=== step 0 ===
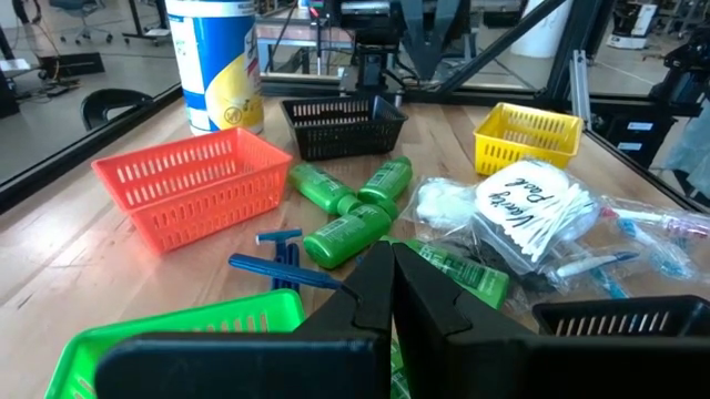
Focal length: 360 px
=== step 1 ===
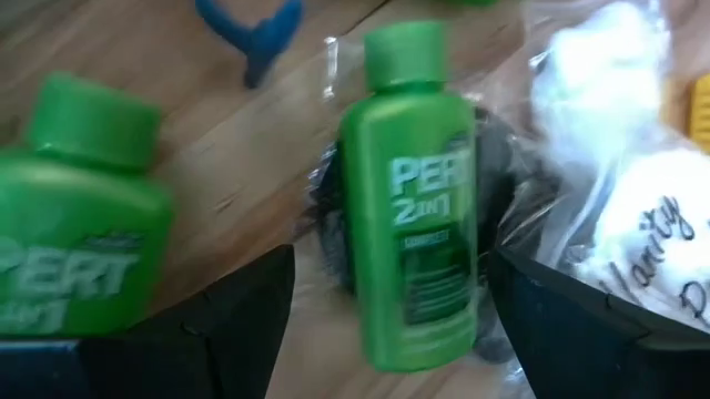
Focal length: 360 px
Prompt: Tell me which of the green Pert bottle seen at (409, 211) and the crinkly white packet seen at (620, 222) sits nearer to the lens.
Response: the green Pert bottle

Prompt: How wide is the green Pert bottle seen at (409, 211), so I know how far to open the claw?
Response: 3.8 centimetres

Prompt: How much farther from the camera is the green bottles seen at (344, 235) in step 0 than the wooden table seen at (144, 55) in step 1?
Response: 21.9 centimetres

